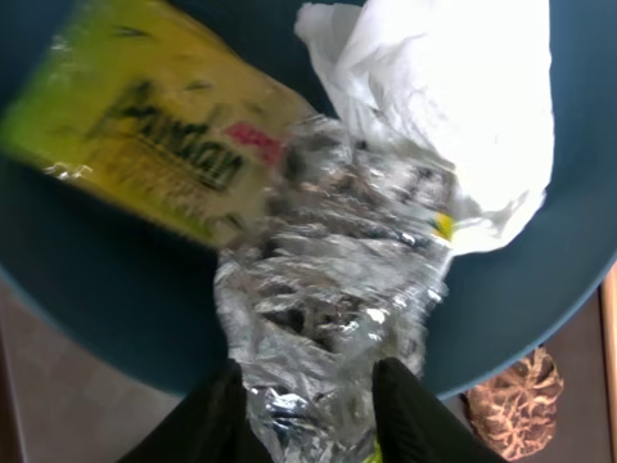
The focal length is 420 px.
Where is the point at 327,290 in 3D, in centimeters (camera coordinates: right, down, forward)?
(0.5, 1.4, 10.2)

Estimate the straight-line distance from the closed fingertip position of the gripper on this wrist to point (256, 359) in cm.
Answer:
1.2

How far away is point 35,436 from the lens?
0.459 feet

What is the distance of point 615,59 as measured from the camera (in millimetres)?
131

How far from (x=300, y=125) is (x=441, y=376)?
0.268ft

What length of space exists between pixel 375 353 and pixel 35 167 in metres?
0.100

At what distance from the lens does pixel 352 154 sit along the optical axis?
119 millimetres

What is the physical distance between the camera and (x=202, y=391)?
2.93 inches

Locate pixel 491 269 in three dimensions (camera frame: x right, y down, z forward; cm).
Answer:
(6.2, 1.3, 14.0)

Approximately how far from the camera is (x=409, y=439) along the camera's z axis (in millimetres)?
66

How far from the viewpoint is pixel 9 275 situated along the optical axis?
3.51 inches

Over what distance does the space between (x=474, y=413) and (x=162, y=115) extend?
0.479 ft

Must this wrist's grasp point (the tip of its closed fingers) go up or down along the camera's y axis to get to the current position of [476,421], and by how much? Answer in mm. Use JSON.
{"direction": "down", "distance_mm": 37}

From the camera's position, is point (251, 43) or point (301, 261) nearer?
point (301, 261)

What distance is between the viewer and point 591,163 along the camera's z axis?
13.5cm

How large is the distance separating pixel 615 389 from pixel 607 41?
14.5 centimetres

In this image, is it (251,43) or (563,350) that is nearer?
(251,43)

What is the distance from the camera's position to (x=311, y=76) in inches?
5.64

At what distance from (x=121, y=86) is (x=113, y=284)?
0.053m

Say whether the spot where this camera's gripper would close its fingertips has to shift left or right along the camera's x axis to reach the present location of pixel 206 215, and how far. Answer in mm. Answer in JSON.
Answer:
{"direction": "left", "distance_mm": 27}

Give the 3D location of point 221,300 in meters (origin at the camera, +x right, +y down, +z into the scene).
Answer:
(-0.022, 0.017, 0.104)

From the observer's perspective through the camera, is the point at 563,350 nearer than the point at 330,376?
No

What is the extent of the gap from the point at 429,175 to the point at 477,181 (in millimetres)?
19

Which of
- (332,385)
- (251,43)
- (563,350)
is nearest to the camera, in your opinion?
(332,385)

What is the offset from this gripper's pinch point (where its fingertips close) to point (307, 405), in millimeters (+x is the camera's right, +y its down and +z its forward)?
(1, 5, -2)

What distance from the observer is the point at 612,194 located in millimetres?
128

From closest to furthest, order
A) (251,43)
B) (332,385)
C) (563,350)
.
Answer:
(332,385)
(251,43)
(563,350)
